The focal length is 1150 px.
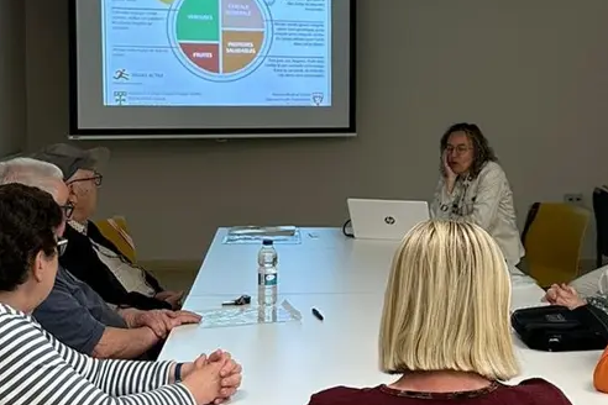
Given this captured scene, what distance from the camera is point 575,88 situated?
8298 mm

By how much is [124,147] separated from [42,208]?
5.96 meters

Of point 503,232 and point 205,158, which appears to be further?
point 205,158

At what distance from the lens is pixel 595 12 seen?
27.0 feet

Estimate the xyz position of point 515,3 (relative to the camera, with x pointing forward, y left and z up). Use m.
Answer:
(8.24, -1.52, 1.44)

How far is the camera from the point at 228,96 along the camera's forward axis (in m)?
7.89

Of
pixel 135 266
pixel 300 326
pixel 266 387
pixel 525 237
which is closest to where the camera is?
pixel 266 387

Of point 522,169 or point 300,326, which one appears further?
point 522,169

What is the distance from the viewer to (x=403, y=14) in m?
8.21

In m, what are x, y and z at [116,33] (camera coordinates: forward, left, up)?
(7.65, 1.21, 1.09)

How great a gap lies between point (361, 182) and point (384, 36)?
1.06 m

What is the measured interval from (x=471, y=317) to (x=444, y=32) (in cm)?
665

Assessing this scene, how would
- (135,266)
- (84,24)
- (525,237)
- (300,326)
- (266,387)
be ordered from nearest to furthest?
1. (266,387)
2. (300,326)
3. (135,266)
4. (525,237)
5. (84,24)

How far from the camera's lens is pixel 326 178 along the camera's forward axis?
8.35 metres

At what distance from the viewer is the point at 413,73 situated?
827 cm

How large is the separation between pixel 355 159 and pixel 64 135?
2.04m

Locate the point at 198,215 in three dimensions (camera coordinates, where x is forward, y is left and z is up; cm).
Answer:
(829, 75, -10)

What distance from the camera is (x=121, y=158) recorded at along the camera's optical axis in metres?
8.22

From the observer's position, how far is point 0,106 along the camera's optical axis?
7.24 metres

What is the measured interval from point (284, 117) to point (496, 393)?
251 inches

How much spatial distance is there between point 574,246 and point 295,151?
325cm

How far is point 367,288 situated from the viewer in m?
3.80

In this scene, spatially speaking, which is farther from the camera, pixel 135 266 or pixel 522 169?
pixel 522 169
